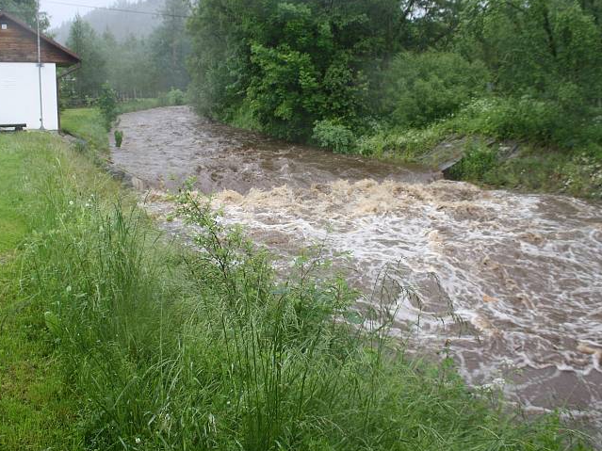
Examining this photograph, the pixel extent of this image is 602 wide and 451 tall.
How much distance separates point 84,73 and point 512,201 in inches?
1622

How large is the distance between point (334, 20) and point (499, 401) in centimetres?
2193

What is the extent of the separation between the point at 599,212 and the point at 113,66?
52.1 metres

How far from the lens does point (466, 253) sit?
8.88 meters

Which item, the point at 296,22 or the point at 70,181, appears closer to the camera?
the point at 70,181

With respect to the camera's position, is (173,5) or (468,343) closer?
(468,343)

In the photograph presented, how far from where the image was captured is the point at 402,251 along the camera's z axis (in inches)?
352

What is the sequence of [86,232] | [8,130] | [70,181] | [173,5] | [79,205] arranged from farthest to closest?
[173,5], [8,130], [70,181], [79,205], [86,232]

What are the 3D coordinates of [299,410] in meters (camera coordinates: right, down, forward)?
(-0.01, 1.02, 2.82)

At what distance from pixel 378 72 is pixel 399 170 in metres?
9.00

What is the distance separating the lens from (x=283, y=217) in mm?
11237

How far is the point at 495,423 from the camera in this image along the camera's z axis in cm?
360

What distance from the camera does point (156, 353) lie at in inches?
148

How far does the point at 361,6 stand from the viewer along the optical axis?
2336 centimetres

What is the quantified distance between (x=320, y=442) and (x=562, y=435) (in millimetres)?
2378

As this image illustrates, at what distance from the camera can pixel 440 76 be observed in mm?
20979

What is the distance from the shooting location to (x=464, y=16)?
16.1m

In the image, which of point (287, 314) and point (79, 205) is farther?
point (79, 205)

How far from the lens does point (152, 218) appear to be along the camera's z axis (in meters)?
7.41

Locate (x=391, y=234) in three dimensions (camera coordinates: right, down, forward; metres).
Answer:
(1.74, 0.18, 9.95)

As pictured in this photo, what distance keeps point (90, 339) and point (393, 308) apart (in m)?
3.98

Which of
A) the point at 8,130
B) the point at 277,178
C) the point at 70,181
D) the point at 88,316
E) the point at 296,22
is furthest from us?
the point at 296,22

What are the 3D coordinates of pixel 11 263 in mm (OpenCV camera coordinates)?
(-3173, 414, 5563)
